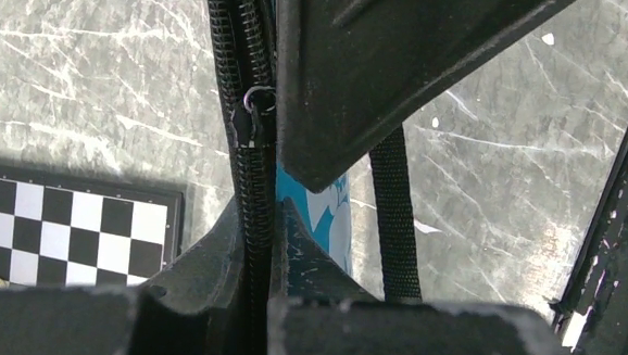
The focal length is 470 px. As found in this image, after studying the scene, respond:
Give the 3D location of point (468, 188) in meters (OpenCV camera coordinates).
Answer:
(0.125, 0.008, 0.391)

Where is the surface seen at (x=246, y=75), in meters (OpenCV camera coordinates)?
(-0.015, -0.022, 0.100)

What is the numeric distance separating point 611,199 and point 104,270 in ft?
1.459

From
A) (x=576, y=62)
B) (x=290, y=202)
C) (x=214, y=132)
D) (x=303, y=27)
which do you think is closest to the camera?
(x=303, y=27)

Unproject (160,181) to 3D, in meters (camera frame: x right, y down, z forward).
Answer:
(-0.152, 0.004, 0.456)

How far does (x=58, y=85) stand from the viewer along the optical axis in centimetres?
47.6

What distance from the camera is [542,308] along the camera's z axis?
384 mm

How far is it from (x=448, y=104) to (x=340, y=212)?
0.208m

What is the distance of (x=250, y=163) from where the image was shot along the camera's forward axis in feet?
0.334

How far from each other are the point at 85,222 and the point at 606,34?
483 mm

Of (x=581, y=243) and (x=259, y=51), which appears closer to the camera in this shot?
(x=259, y=51)

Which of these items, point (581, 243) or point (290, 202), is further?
point (581, 243)

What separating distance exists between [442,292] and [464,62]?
34.5 centimetres

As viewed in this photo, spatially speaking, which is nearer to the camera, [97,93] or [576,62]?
[576,62]

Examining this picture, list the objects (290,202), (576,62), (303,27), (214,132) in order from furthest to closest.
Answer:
(214,132) > (576,62) > (290,202) > (303,27)

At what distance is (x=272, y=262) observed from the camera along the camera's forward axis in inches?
3.67

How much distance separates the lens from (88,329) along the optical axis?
32mm

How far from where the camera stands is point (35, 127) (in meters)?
0.487

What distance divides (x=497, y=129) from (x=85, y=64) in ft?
1.315

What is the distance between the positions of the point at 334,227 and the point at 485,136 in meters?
0.225

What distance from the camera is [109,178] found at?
1.540 feet

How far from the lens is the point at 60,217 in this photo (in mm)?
461

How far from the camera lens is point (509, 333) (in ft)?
0.112
